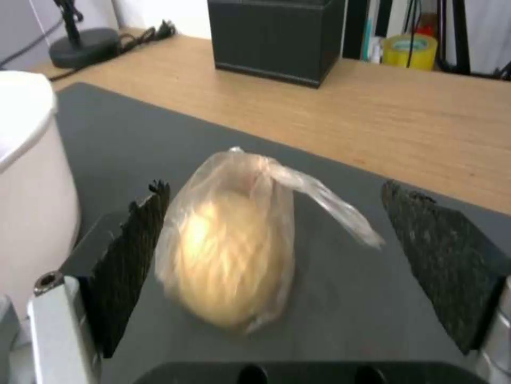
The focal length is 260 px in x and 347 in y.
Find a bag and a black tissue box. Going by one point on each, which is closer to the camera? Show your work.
Bag: at (224, 255), depth ≈ 16.1 cm
Black tissue box: at (286, 40), depth ≈ 39.7 cm
Compare the depths: 16.1 < 39.7
Answer: bag
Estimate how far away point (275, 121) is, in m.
0.338
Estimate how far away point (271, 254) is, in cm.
17.4
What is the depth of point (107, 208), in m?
0.259
